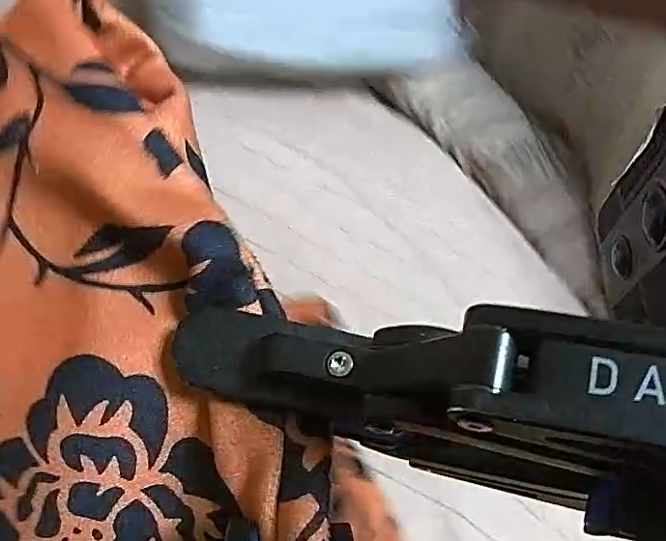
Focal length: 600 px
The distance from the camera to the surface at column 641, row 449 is 2.7 inches.
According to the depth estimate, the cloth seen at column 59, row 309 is 5.0 inches from the camera.
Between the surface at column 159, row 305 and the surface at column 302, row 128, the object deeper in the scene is the surface at column 302, row 128.
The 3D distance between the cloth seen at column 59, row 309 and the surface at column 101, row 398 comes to 0.9 inches.
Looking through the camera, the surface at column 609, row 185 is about 23.8 inches away.
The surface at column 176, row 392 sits 4.8 inches from the camera.
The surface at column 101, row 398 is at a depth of 4.8 inches.
